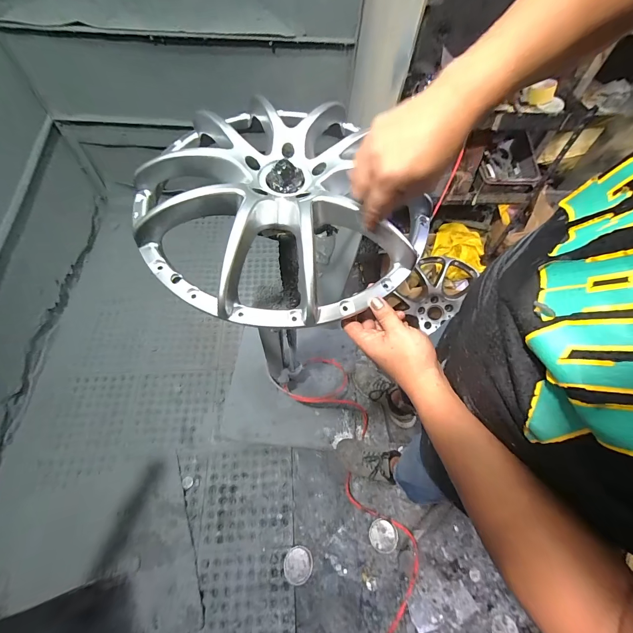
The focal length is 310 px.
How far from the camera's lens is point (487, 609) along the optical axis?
978mm

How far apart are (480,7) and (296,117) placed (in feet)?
5.489

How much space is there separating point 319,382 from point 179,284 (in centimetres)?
99.1

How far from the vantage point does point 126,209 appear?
74.44 inches

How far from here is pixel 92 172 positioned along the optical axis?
1.562 metres

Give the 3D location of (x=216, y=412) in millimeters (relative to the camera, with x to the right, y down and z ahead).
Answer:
(-408, 389, 1249)

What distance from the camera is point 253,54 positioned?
1.138 m

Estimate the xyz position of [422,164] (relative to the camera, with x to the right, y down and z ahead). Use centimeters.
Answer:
(10.2, -14.6, 29.4)

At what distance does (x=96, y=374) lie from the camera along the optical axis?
1282 mm

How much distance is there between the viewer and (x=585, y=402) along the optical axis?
196mm

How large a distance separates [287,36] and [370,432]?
1.496 meters

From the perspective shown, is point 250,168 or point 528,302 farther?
point 250,168

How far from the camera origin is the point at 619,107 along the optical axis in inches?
59.35

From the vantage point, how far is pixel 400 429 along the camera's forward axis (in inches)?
48.64

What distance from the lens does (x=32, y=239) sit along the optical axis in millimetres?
1325

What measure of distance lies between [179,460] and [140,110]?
4.734 feet

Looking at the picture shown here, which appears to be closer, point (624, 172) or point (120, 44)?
point (624, 172)

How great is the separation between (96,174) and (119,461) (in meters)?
1.400

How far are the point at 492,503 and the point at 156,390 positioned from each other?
1.294 m

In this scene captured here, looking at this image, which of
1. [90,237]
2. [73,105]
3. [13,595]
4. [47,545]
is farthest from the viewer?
[90,237]

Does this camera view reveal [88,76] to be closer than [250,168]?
No

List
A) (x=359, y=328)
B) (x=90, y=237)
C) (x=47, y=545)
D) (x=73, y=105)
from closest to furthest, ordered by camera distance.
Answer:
1. (x=359, y=328)
2. (x=47, y=545)
3. (x=73, y=105)
4. (x=90, y=237)

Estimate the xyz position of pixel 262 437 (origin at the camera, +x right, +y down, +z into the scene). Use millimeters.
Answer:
(-211, 471, 1193)
